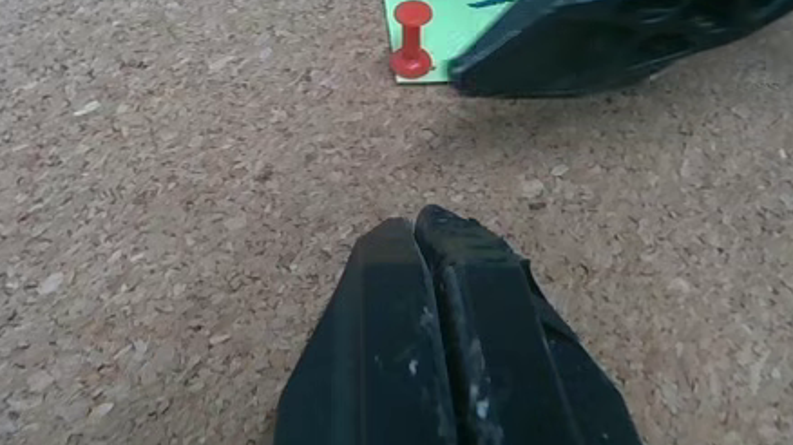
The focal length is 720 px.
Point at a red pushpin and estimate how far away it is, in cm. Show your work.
Position in the image: (410, 62)
Opposite edges: (410, 0), (410, 78)
Apparent size = 78 − 0 = 78 px
Real size ≈ 1.5 cm
Depth = focal length × real size ÷ apparent size = 720 × 1.5 ÷ 78 = 13.8 cm
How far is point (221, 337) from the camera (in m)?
0.100
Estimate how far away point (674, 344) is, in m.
0.102
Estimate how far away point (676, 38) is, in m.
0.110
